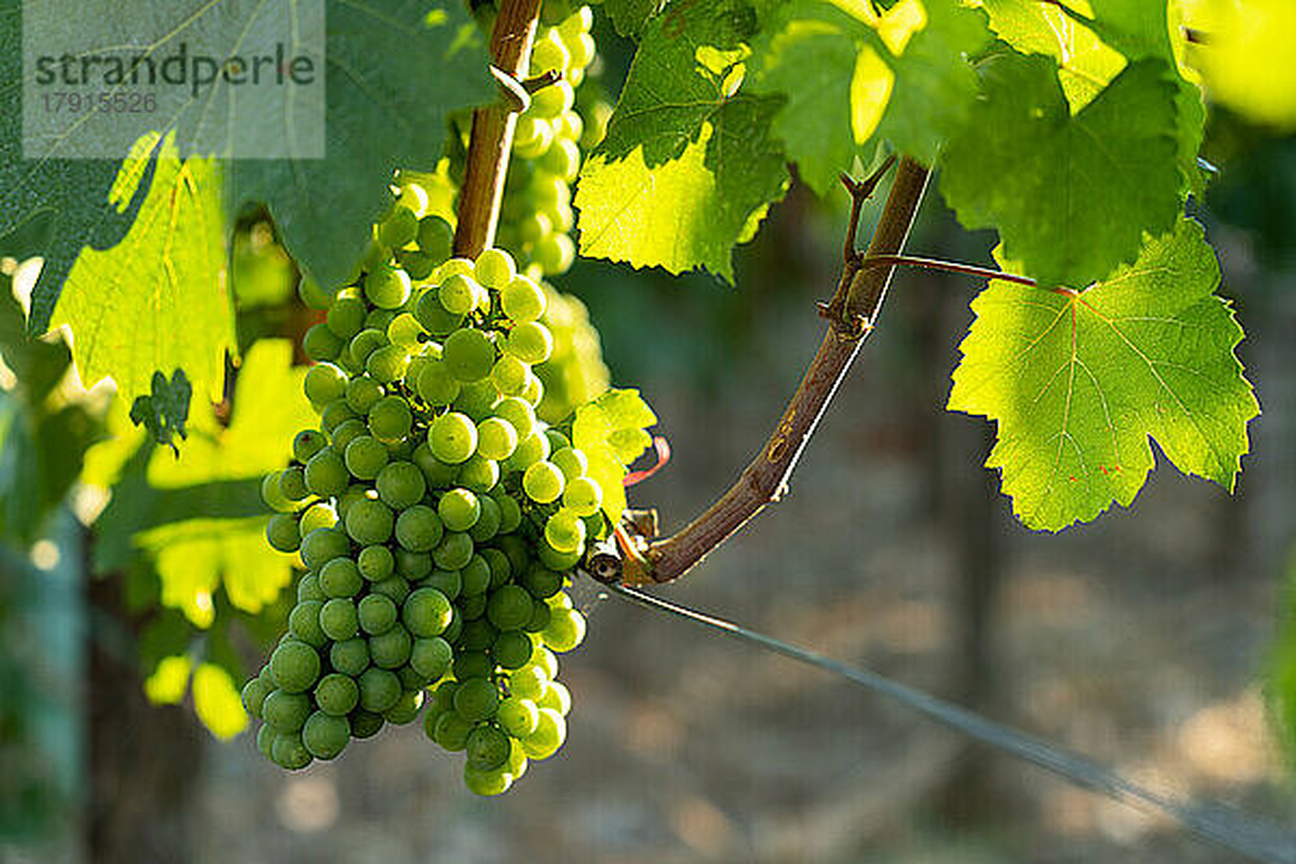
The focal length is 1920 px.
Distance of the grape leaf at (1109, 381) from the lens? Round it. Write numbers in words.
fifty-four centimetres
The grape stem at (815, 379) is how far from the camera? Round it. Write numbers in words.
fifty-three centimetres
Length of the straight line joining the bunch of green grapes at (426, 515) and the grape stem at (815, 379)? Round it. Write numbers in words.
eleven centimetres
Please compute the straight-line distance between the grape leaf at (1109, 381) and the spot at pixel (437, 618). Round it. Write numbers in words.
twenty centimetres
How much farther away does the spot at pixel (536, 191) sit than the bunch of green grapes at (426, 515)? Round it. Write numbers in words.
eleven centimetres
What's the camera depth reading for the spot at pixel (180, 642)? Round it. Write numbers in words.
seventy-one centimetres
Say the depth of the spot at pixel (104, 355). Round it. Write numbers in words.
fifty-one centimetres
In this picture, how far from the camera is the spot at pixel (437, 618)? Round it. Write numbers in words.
forty-nine centimetres
